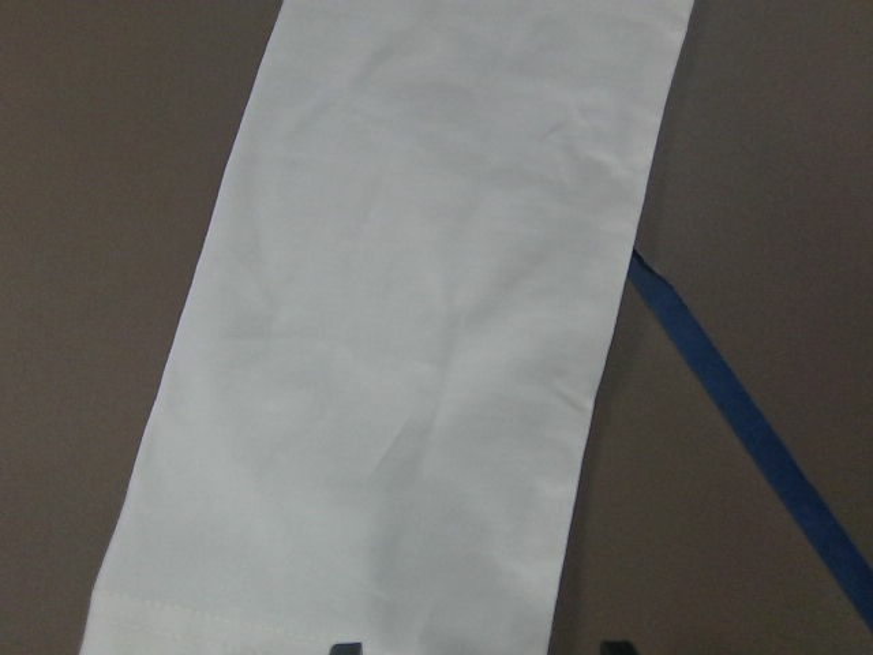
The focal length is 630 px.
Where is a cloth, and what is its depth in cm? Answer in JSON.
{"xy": [356, 474], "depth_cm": 18.1}
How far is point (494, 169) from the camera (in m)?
0.204
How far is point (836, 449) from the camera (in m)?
0.182
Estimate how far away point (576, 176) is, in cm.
20.3
